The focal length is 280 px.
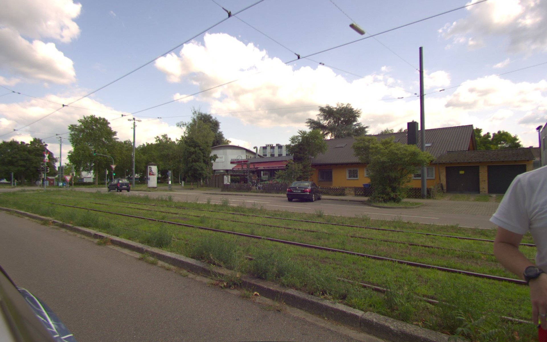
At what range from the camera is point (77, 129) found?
72646 millimetres

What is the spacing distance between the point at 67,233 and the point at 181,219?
3.71 m

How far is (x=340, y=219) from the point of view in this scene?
997 centimetres

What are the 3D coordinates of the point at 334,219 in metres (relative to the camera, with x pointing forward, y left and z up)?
(10.05, -2.31, -1.68)

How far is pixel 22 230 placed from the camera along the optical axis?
26.9 feet

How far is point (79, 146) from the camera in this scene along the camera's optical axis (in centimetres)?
7372

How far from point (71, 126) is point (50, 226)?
7824cm

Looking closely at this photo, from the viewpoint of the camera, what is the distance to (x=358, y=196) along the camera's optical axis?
24.6 metres

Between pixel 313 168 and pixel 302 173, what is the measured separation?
14.7 ft

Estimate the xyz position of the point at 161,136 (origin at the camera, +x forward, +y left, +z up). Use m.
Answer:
(70.82, 26.83, 8.09)

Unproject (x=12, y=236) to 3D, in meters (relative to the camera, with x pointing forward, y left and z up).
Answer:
(7.34, 6.61, -1.68)

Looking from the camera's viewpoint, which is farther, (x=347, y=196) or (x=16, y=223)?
(x=347, y=196)

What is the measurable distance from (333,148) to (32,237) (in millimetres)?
35961

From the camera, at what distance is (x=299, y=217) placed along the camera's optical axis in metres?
10.4

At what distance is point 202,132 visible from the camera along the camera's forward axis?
50.9 metres

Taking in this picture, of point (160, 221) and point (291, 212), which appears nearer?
point (160, 221)

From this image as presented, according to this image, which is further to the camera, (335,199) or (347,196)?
(347,196)

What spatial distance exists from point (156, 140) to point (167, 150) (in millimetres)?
4638

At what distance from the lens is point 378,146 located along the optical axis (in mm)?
17603

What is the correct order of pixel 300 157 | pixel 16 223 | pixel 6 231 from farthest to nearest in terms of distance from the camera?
pixel 300 157 → pixel 16 223 → pixel 6 231

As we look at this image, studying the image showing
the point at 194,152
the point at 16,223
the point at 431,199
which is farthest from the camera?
the point at 194,152

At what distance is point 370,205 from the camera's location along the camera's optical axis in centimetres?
1759

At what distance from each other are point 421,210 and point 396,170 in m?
3.21
